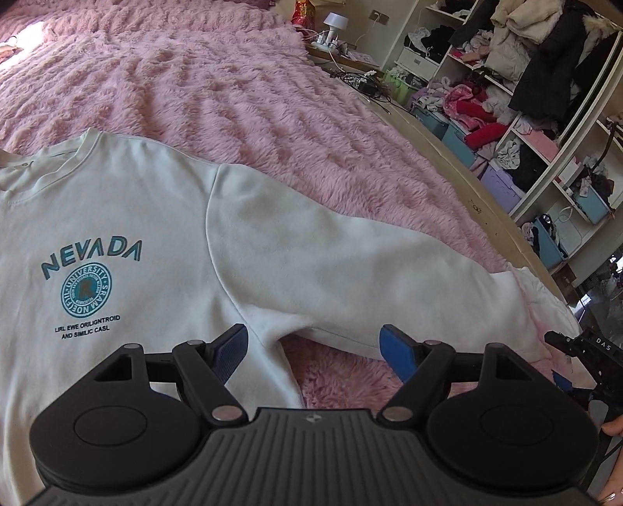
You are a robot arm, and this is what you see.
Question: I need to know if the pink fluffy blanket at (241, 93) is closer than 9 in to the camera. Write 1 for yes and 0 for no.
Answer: 0

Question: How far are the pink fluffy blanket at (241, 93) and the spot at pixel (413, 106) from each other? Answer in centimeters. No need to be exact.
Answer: 182 cm

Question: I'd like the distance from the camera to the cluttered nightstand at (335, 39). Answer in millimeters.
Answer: 1078 mm

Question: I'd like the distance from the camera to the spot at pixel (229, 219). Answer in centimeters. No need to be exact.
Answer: 25 cm

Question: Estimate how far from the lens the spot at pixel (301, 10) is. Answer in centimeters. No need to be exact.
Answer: 119 cm

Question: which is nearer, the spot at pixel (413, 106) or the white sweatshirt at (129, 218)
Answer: the white sweatshirt at (129, 218)

